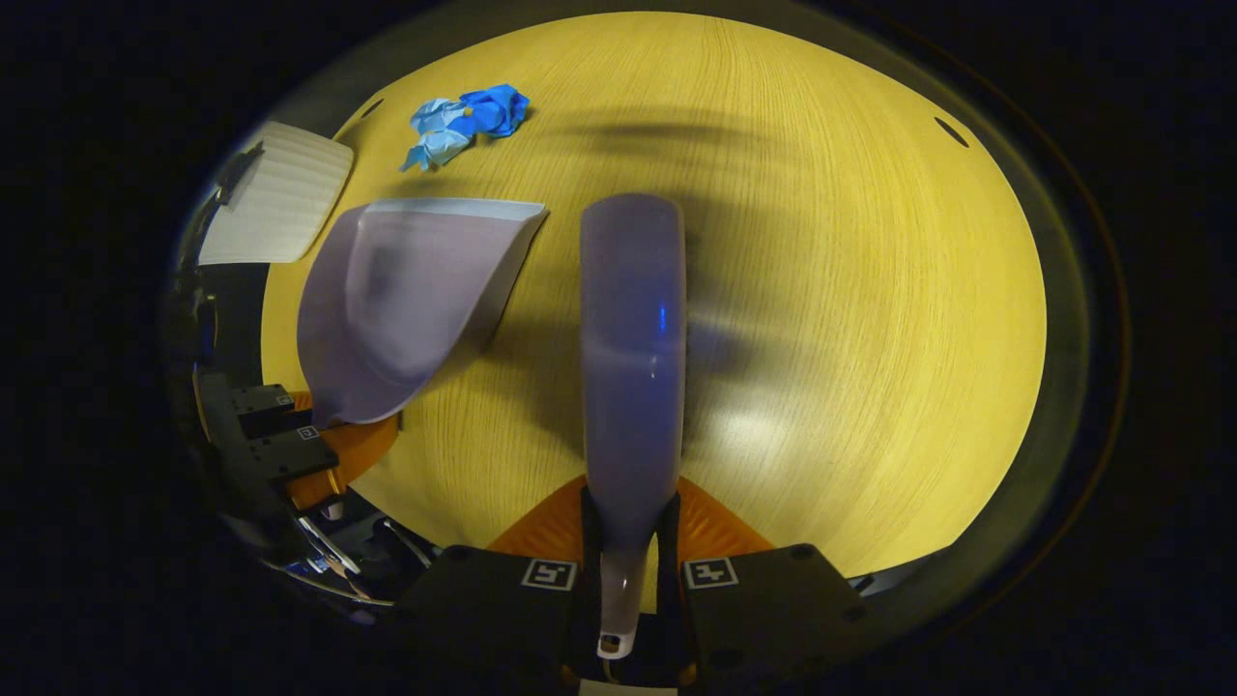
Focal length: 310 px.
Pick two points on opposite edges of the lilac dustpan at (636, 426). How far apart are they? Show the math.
Real size ≈ 3.3 cm
Opposite edges: (586, 426), (681, 426)
Size in the image = 681 − 586 = 95 px
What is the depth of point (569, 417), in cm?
17.1
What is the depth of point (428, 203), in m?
0.174
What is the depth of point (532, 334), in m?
0.169
